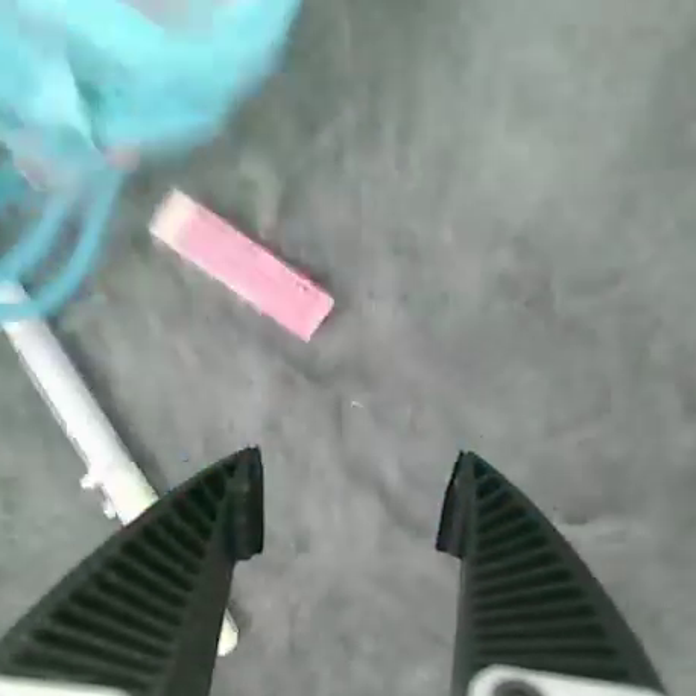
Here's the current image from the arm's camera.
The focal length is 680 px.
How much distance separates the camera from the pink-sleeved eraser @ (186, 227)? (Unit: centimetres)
Around 21.0 cm

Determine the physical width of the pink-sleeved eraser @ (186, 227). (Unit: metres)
Around 0.016 m

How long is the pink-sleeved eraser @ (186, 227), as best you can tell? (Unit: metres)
Around 0.060 m

